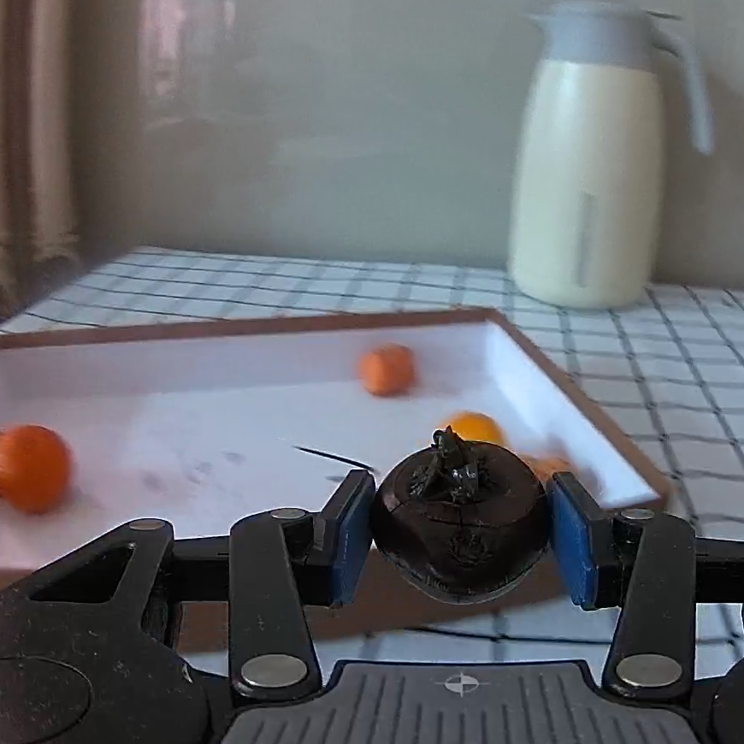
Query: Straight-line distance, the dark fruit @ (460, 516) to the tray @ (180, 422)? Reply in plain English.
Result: My estimate is 271 mm.
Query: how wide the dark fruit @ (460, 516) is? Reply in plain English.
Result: I'd estimate 35 mm.
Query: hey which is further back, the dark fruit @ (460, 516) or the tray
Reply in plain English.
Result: The more distant is the tray.
